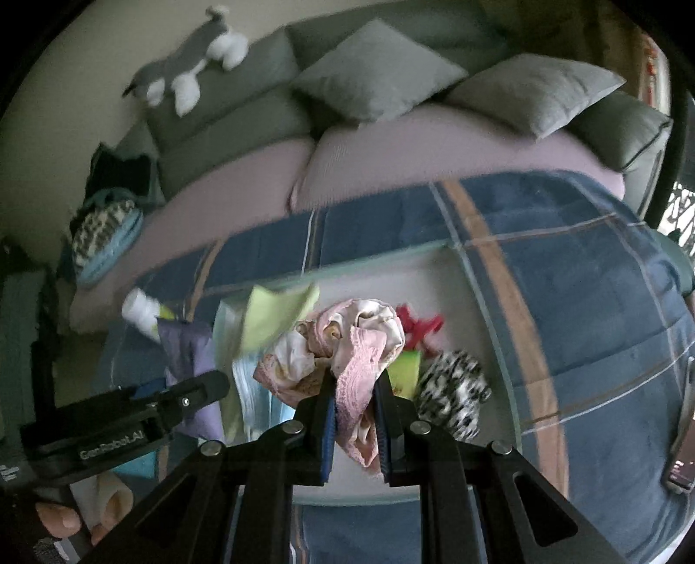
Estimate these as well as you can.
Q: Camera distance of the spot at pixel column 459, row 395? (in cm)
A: 17.5 cm
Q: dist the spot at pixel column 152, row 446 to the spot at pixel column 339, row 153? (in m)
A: 0.634 m
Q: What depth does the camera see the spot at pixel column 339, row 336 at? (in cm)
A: 12.5 cm
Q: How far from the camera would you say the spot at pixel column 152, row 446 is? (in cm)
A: 8.2 cm
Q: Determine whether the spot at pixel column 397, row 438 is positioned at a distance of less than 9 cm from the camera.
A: yes
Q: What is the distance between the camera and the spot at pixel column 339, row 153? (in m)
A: 0.553 m
